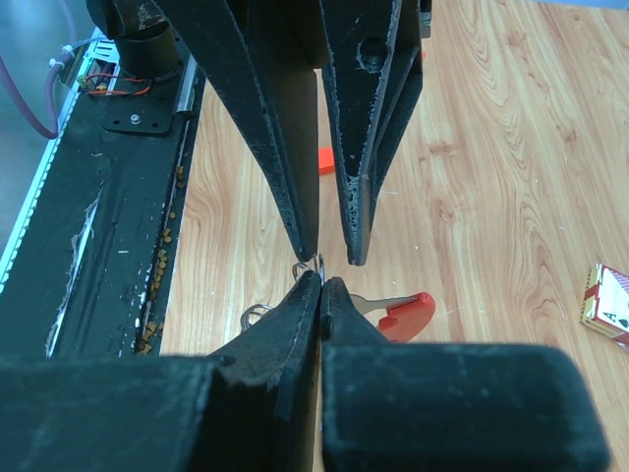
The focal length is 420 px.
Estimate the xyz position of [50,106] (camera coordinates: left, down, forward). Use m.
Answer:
(0.286, -0.140, 0.471)

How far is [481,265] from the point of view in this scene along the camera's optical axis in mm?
426

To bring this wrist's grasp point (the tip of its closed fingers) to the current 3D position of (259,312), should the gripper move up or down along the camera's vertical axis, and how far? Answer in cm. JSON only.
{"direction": "down", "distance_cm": 5.2}

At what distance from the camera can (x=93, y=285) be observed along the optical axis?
0.387 meters

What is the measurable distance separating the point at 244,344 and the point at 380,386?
59 millimetres

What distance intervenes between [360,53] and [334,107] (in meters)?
0.017

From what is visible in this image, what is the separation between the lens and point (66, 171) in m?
0.437

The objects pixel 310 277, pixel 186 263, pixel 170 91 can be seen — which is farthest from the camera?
pixel 170 91

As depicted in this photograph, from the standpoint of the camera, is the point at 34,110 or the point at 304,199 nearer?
the point at 304,199

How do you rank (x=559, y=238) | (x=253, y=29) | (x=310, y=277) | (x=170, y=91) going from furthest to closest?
(x=170, y=91)
(x=559, y=238)
(x=310, y=277)
(x=253, y=29)

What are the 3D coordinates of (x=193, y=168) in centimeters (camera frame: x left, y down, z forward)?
(12.8, -7.1, 45.4)

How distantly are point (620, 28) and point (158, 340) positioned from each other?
0.809 meters

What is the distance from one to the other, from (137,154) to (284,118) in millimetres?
374

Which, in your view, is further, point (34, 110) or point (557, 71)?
point (557, 71)

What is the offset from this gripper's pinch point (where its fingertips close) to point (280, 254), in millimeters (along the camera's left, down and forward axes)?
(36, 1, 266)

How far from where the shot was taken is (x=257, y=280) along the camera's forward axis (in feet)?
1.317

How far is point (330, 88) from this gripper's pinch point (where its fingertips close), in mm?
67

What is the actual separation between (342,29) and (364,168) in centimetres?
4.1

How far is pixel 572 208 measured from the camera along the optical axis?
469 millimetres

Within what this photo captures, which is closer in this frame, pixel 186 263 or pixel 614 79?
pixel 186 263

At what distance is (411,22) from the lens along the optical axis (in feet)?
0.409

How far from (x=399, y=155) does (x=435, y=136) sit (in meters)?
0.059

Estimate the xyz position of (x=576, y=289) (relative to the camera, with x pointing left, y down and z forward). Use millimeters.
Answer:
(-273, 56, 421)

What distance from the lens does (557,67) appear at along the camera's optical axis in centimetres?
58.5

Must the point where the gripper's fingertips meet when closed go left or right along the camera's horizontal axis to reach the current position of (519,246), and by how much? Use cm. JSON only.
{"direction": "right", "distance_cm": 21.8}

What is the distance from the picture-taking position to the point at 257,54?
0.112m

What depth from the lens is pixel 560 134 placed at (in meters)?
0.524
